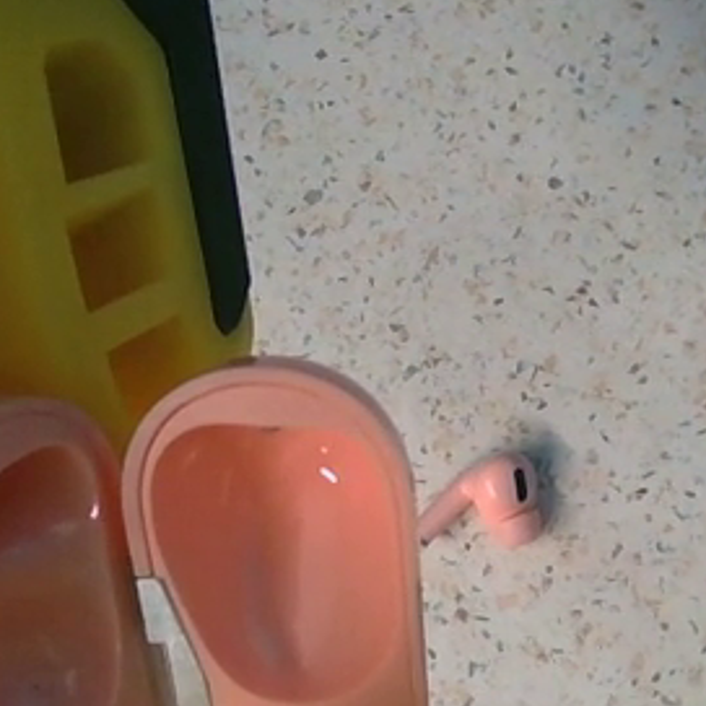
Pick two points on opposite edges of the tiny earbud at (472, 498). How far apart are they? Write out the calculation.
True size ≈ 2.5 cm
Endpoints: (434, 498), (538, 498)
Apparent size = 538 - 434 = 104 px
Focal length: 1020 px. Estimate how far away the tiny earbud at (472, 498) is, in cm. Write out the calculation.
Depth = focal length × true size / apparent size = 1020 × 2.5 / 104 = 24.5 cm
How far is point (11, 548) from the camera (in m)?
0.08
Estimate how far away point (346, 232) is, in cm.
26.0
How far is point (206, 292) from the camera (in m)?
0.10
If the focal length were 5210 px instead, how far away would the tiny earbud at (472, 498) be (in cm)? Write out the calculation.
Depth = focal length × true size / apparent size = 5210 × 2.5 / 104 = 125.2 cm
